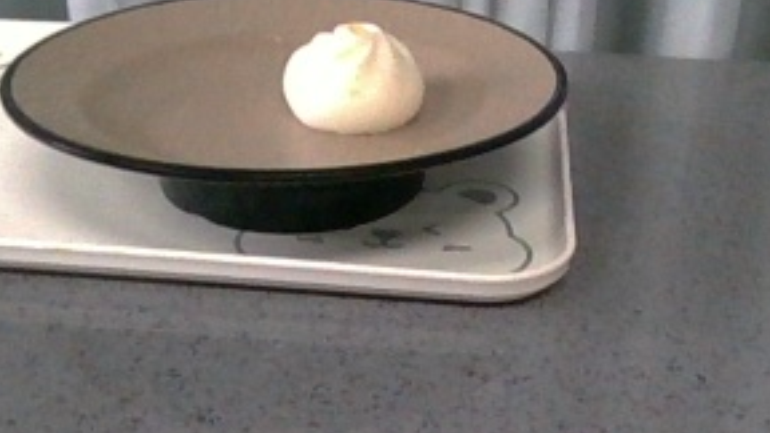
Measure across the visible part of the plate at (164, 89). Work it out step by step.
True span ≈ 20.6 cm
Edges: (0, 97), (548, 122)
Apparent span = √((548 - 0)² + (122 - 97)²) = 549 px
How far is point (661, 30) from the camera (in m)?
0.647
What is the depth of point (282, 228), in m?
0.415
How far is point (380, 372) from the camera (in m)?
0.339
